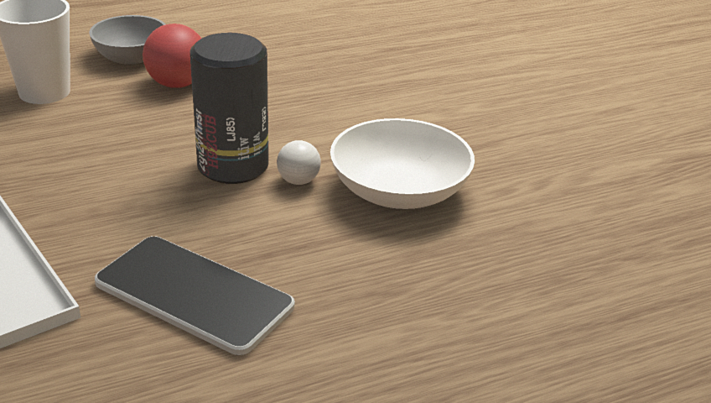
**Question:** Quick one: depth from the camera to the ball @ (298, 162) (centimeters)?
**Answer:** Approx. 82.8 centimeters.

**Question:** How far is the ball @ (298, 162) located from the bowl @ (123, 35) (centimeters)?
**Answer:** Approx. 36.1 centimeters.

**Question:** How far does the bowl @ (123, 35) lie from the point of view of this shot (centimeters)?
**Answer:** Approx. 107.4 centimeters.

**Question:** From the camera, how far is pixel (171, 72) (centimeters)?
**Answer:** Approx. 96.3 centimeters.

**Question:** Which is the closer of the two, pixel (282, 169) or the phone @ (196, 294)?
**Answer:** The phone @ (196, 294).

